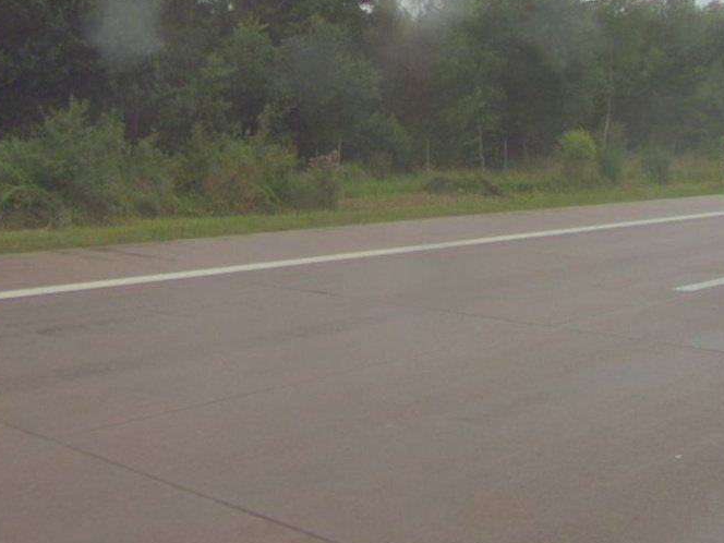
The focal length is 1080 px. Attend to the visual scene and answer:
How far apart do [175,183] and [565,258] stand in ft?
52.2

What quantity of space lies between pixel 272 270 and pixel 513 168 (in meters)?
33.4

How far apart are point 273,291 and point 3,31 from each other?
19286mm

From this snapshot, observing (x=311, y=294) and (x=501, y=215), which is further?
(x=501, y=215)

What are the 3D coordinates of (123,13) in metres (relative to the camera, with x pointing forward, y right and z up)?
(28.66, -6.38, 6.73)

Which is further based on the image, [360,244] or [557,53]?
[557,53]

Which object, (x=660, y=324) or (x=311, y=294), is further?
(x=311, y=294)

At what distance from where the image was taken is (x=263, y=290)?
1019 centimetres

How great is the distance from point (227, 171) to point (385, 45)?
22669 millimetres

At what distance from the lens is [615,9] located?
55634 millimetres

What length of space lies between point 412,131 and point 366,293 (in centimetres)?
3581

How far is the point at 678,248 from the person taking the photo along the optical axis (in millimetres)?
15166

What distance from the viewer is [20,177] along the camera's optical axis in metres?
22.2

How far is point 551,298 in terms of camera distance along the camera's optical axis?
10.5 m

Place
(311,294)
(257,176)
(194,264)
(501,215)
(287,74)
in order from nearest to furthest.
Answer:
1. (311,294)
2. (194,264)
3. (501,215)
4. (257,176)
5. (287,74)

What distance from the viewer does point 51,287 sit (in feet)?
32.9

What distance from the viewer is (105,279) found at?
10.7 m

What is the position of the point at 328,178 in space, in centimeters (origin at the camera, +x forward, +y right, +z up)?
(3069, -94, 248)

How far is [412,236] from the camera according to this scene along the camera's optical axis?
15.9 m

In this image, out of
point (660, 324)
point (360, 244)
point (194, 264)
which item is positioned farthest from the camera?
point (360, 244)

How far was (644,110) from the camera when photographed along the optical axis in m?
67.4

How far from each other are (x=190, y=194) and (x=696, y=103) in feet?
143

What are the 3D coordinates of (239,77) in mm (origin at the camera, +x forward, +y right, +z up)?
(42653, -4746, 7313)
